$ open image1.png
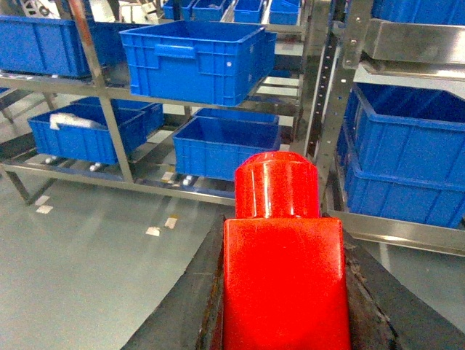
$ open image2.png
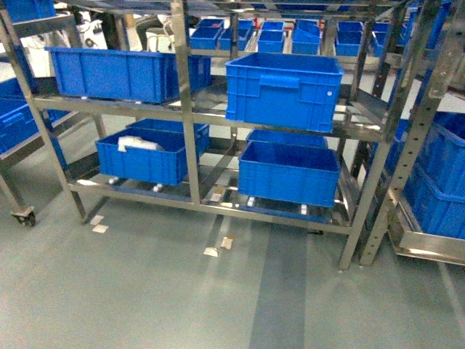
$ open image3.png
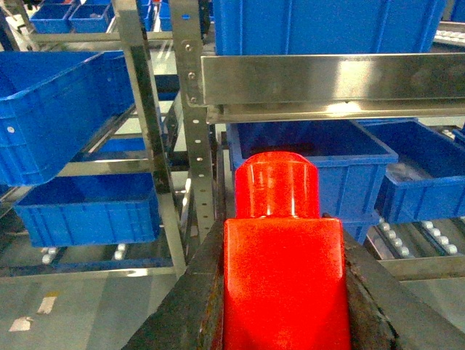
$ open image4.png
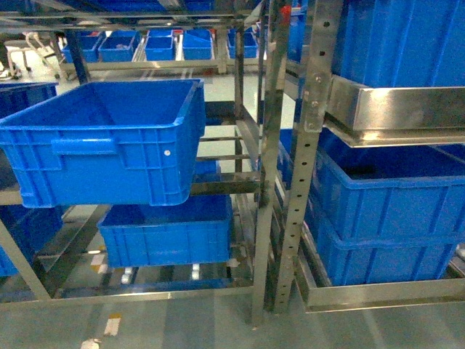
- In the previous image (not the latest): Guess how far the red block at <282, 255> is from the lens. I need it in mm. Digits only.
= 75
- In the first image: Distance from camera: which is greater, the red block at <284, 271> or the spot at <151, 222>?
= spot at <151, 222>
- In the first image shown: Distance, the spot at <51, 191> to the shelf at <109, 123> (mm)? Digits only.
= 816
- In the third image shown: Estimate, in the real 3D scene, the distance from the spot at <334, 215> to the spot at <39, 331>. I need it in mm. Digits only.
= 1075
